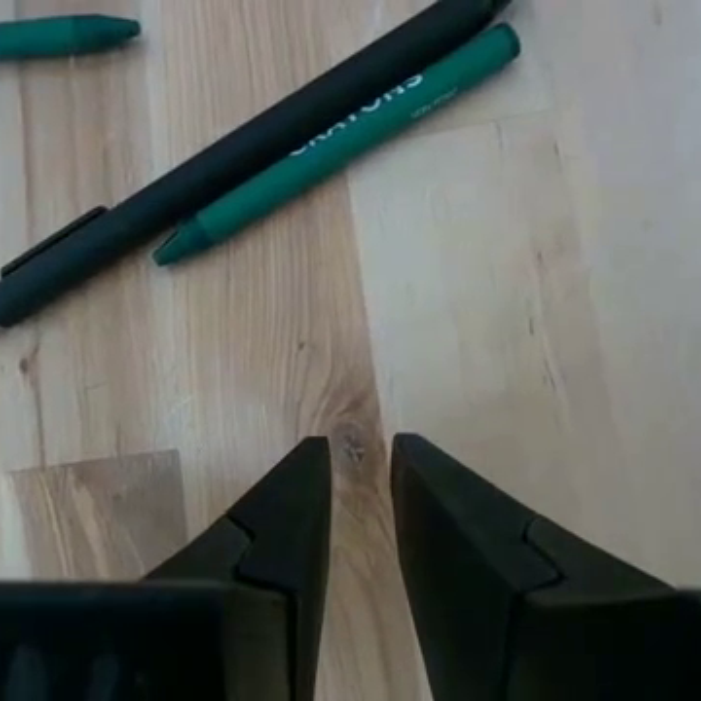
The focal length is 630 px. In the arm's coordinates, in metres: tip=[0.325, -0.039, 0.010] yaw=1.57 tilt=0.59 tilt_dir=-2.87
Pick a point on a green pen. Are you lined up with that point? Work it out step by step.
Green pen: at (74, 36)
Where the gripper would land: (373, 470)
Error right in the image ≈ -0.067 m
Error up in the image ≈ 0.102 m
Image right, in the arm's axes = (cos(yaw), sin(yaw)) = (cos(1.57), sin(1.57)) = (0.001, 1.000)
Image up, in the arm's axes = (-sin(yaw), cos(yaw)) = (-1.000, 0.001)
Move = error right · image right + error up · image up = -0.067 · (0.001, 1.000) + 0.102 · (-1.000, 0.001) = (-0.102, -0.067) m
New position = tip + move = (0.325, -0.039) + (-0.102, -0.067) = (0.223, -0.106) m
Length of the move = √((-0.102)² + (-0.067)²) = 0.122 m
Lined up (within 0.02 m)? 0.122 ≥ 0.02, so no
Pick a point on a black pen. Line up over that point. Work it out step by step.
Black pen: at (110, 232)
Where the gripper would land: (373, 470)
Error right in the image ≈ -0.056 m
Error up in the image ≈ 0.051 m
Image right, in the arm's axes = (cos(yaw), sin(yaw)) = (cos(1.57), sin(1.57)) = (0.001, 1.000)
Image up, in the arm's axes = (-sin(yaw), cos(yaw)) = (-1.000, 0.001)
Move = error right · image right + error up · image up = -0.056 · (0.001, 1.000) + 0.051 · (-1.000, 0.001) = (-0.051, -0.056) m
New position = tip + move = (0.325, -0.039) + (-0.051, -0.056) = (0.274, -0.095) m
Length of the move = √((-0.051)² + (-0.056)²) = 0.076 m
Already lined up (within 0.02 m)? 0.076 ≥ 0.02, so no
